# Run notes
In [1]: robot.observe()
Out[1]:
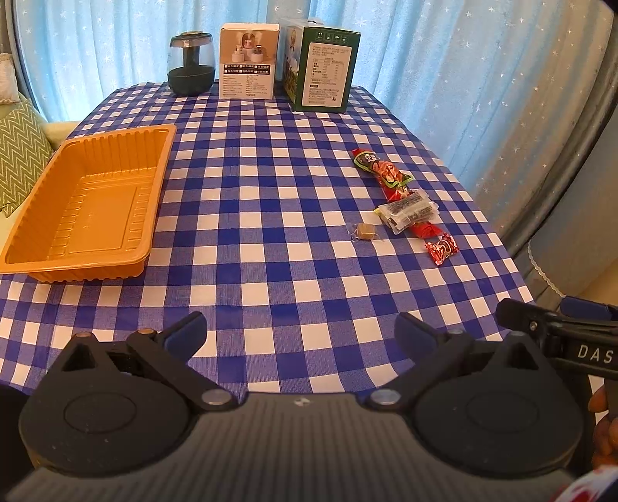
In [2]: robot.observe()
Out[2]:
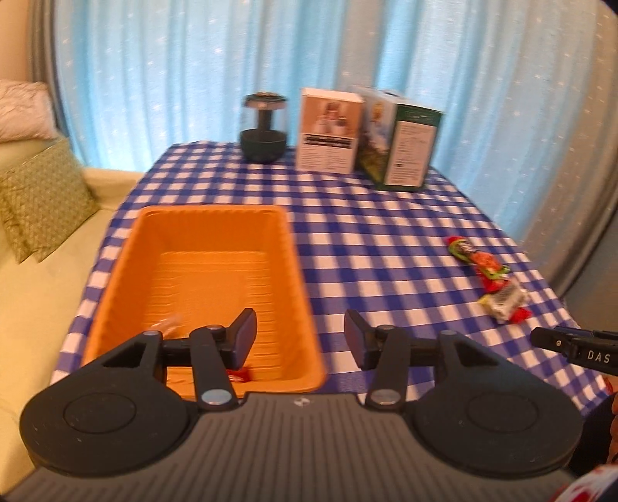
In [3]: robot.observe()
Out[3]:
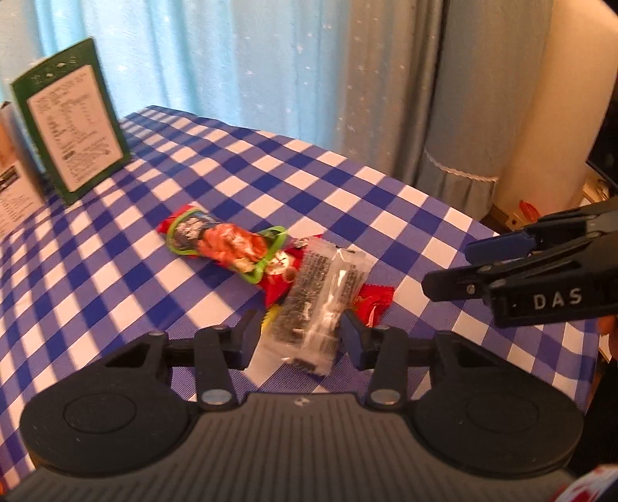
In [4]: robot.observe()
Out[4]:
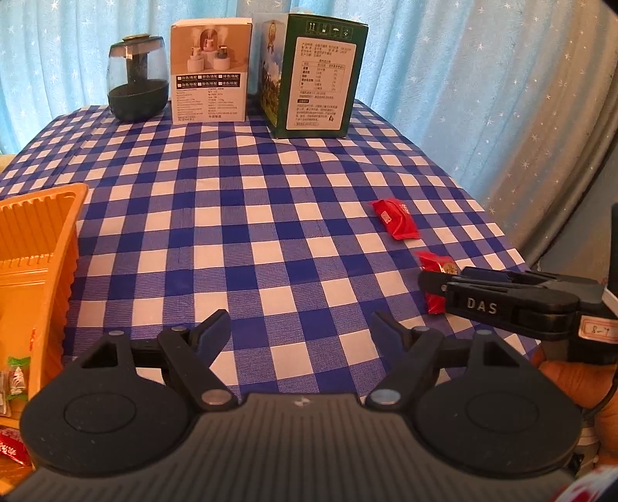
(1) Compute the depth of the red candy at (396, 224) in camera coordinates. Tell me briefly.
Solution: Roughly 12.5 inches.
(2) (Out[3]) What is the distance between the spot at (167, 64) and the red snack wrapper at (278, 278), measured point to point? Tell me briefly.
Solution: I'd say 26.7 inches.
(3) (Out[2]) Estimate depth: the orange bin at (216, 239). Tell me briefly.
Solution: 16.3 inches, roughly.
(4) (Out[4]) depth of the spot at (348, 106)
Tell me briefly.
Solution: It's about 17.2 inches away.
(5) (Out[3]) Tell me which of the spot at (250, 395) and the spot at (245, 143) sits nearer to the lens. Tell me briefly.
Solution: Closer: the spot at (250, 395)
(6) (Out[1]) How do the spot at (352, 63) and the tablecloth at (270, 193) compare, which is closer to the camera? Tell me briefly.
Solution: The tablecloth at (270, 193) is closest.
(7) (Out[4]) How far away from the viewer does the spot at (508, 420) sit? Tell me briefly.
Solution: Depth: 1.7 inches.
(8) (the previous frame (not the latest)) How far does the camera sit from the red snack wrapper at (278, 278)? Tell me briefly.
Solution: Maybe 8.0 inches.
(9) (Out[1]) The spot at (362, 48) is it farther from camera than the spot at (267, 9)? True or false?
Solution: true
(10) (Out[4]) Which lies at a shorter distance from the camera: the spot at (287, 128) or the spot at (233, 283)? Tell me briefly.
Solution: Closer: the spot at (233, 283)
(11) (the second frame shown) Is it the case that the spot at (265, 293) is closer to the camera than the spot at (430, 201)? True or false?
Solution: true
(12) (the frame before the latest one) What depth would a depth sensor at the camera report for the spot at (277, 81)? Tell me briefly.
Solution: Close to 29.0 inches.
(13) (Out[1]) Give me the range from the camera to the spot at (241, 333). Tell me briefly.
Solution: Depth: 10.8 inches.
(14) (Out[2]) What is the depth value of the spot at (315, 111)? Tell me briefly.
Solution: It's roughly 23.5 inches from the lens.
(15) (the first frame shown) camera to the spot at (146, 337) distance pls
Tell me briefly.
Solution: The depth is 3.3 inches.
